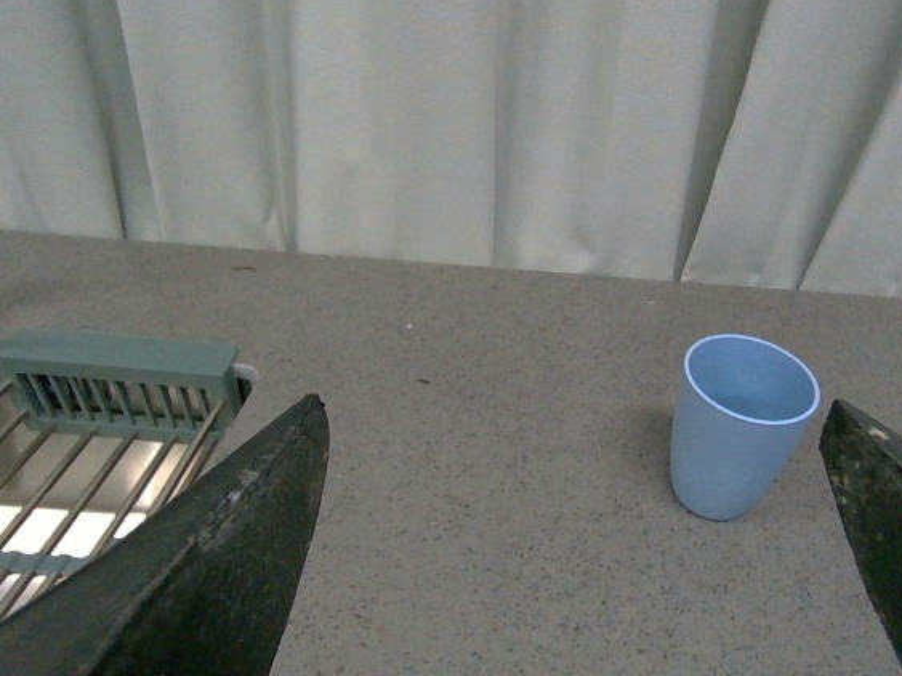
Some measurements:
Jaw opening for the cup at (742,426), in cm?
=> 7.3 cm
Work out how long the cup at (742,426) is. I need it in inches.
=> 4.7 in
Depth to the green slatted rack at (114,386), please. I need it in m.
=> 0.503 m
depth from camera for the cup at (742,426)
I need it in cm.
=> 35.2 cm
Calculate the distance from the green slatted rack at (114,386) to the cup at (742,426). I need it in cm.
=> 46.8 cm
